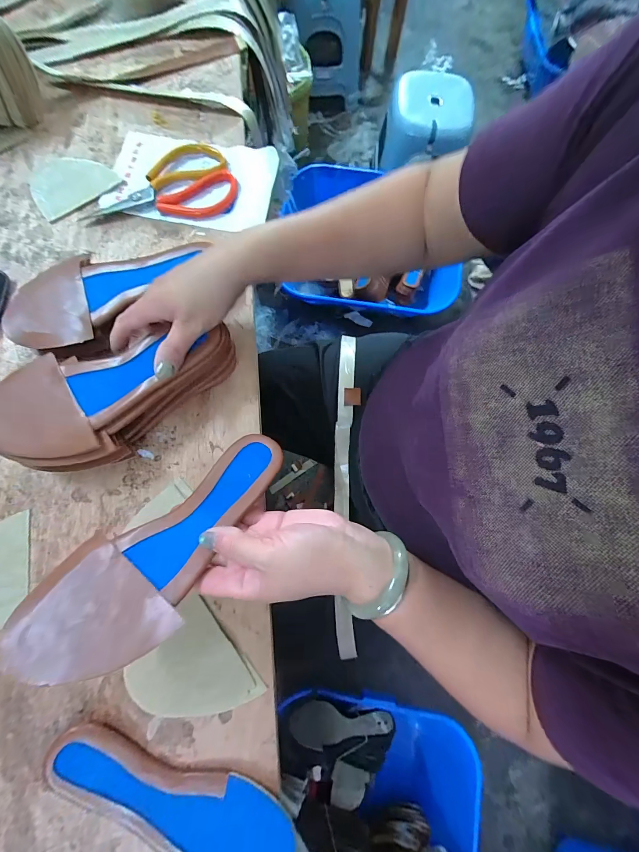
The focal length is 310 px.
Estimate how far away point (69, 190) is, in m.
0.402
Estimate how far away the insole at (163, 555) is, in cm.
25.2
